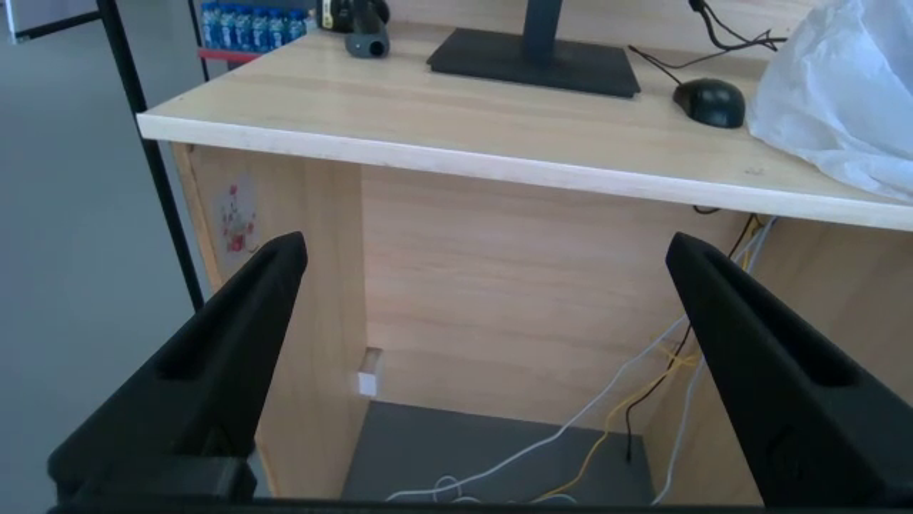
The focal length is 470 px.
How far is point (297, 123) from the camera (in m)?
0.349
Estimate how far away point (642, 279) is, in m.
0.937
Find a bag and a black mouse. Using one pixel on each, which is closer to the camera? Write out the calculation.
Bag: at (832, 104), depth ≈ 35.4 cm
Black mouse: at (708, 97), depth ≈ 43.9 cm
Depths: 35.4 < 43.9
Closer: bag
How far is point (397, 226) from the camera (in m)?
0.914
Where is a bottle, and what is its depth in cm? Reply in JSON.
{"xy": [243, 47], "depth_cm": 139.1}
